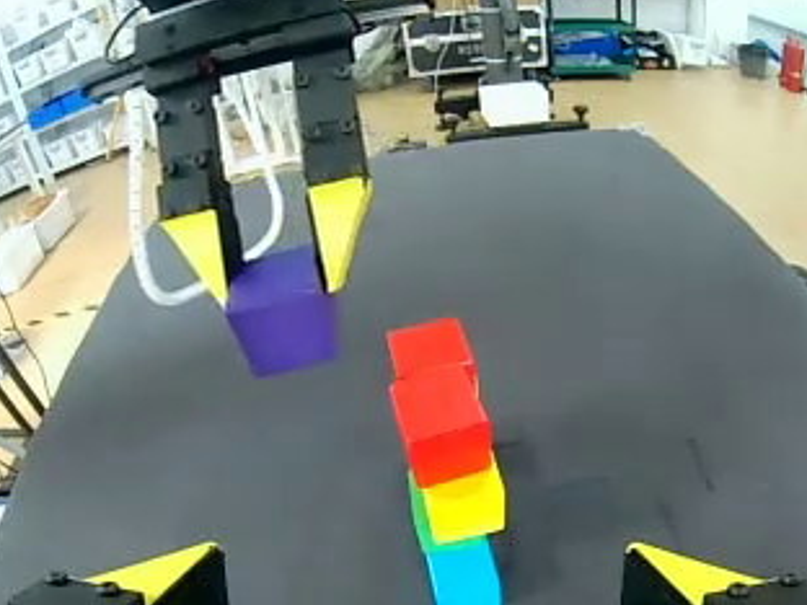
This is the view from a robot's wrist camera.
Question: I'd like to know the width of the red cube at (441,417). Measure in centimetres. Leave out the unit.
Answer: 3.0

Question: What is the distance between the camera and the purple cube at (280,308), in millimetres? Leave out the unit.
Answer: 167

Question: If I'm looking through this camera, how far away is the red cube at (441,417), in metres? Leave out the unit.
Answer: 0.192

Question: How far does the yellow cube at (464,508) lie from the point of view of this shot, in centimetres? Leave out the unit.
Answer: 20.3

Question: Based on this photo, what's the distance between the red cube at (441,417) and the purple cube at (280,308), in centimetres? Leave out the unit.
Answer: 6.7

